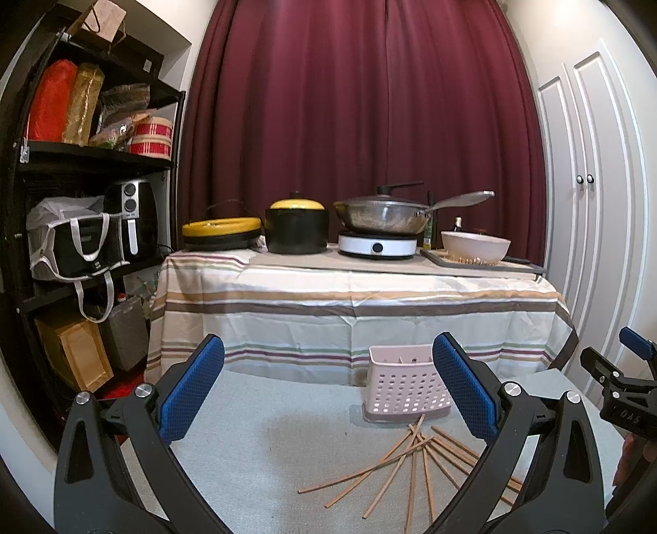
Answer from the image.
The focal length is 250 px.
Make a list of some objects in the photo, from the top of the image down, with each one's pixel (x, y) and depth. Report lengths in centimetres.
1. dark red curtain: [327, 101], 97.8 cm
2. black air fryer: [134, 199], 69.5 cm
3. black pot: [294, 226], 76.0 cm
4. yellow lid pan: [227, 226], 74.2 cm
5. white portable stove: [350, 243], 73.9 cm
6. white bowl: [462, 247], 64.9 cm
7. striped tablecloth: [307, 325], 62.6 cm
8. pink plastic basket: [404, 383], 39.6 cm

